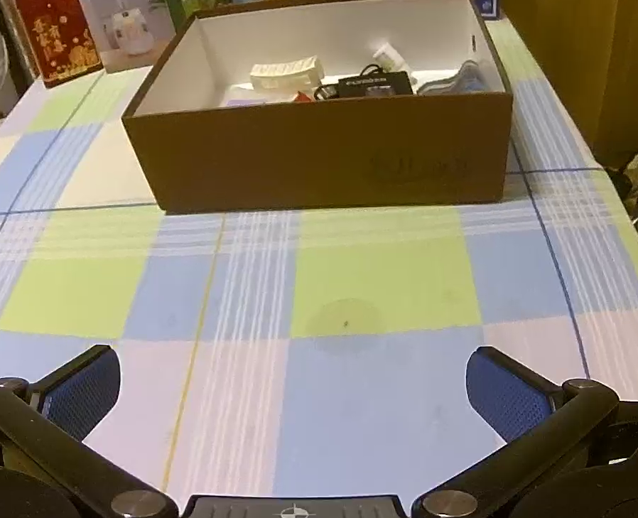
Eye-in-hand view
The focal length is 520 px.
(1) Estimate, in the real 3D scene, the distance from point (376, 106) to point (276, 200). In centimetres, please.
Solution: 14 centimetres
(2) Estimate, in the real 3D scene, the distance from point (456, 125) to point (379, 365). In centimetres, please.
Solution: 20 centimetres
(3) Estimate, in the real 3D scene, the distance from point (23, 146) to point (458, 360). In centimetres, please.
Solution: 65 centimetres
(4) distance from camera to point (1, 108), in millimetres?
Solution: 1527 millimetres
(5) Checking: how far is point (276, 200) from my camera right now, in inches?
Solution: 20 inches
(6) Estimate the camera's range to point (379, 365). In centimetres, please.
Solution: 39 centimetres
